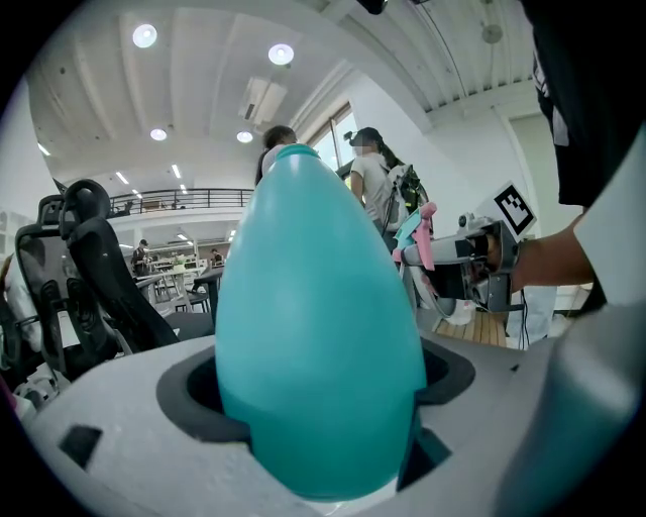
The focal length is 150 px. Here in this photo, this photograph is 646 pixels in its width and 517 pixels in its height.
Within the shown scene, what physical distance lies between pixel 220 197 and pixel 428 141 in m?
6.299

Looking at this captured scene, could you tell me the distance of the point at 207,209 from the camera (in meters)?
4.420

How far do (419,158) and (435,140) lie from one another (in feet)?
1.205

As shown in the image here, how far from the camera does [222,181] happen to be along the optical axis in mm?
4735

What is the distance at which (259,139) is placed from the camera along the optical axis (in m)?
4.859

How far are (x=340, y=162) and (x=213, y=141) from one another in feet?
15.834

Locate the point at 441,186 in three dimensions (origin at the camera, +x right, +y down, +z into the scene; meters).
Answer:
(1.709, -1.040, 1.764)

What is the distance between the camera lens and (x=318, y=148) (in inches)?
167.97

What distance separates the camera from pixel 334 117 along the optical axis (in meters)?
3.505

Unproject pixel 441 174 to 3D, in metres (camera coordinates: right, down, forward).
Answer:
(1.706, -1.213, 1.714)

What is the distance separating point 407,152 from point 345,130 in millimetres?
2280

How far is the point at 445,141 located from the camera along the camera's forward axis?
4.935 feet

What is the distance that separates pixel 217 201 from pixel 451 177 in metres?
6.614

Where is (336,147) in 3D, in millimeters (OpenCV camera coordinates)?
(356, -3001, 3619)

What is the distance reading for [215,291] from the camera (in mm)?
637

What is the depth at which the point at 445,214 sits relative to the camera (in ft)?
5.944

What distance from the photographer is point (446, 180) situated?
66.23 inches
